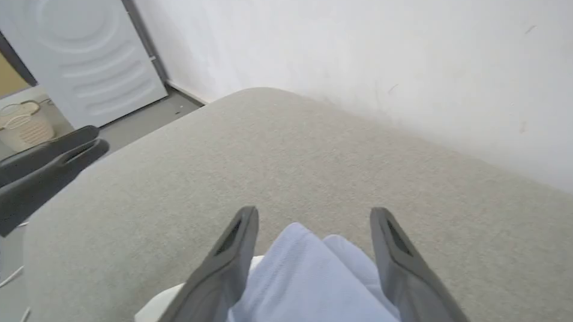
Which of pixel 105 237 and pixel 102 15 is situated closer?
pixel 105 237

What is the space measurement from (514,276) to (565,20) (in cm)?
30.5

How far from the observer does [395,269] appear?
7.5 centimetres

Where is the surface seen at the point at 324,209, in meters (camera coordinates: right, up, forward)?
(0.042, -0.054, 0.325)

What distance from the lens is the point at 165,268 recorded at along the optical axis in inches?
12.05

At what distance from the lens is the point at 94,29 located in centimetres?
156.4

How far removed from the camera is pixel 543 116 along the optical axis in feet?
1.216

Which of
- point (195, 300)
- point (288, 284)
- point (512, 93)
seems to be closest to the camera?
point (195, 300)

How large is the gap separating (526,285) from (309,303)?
180 millimetres

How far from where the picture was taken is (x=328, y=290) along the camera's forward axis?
0.709 feet

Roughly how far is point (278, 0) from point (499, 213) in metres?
0.661

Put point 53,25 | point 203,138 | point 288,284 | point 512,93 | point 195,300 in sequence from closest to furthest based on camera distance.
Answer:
1. point 195,300
2. point 288,284
3. point 512,93
4. point 203,138
5. point 53,25

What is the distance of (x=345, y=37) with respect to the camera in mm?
604

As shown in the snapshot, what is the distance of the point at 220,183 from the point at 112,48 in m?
1.630

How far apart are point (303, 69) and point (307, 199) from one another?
515mm

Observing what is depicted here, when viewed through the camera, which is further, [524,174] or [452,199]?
[524,174]

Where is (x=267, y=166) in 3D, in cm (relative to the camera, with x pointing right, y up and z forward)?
(-2.5, -0.8, 40.7)

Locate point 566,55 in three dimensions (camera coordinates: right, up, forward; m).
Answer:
(0.337, 0.129, 0.323)

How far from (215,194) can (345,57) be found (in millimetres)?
421

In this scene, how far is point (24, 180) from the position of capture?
21.2 cm

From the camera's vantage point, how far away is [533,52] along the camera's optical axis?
35.1cm

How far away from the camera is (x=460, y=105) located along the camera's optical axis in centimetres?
46.4

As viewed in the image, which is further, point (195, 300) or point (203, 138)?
point (203, 138)
